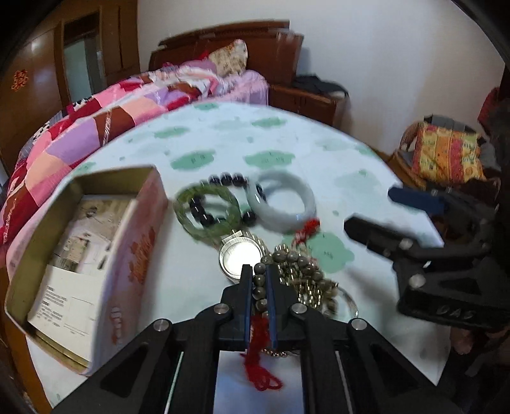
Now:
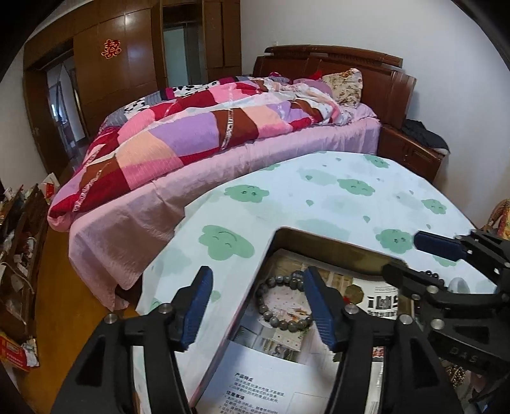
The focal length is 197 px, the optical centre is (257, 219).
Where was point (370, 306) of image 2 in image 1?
hidden
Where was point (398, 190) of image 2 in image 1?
[220, 121]
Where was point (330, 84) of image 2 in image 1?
[214, 60]
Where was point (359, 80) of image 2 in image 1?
[244, 49]
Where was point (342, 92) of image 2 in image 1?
[226, 65]
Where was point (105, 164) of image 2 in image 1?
[18, 192]
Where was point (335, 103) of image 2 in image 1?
[215, 76]
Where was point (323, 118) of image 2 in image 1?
[201, 93]
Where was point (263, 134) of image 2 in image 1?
[139, 123]
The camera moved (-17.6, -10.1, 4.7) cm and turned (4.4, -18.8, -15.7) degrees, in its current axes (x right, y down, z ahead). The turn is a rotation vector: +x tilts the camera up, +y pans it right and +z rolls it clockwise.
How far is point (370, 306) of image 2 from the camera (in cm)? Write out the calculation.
In image 1: hidden, so can't triangulate
Estimated depth ≈ 16.5 cm
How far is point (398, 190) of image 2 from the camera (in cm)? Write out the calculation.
In image 1: (220, 121)
Lens distortion: too large to triangulate
Estimated depth ≈ 29.6 cm
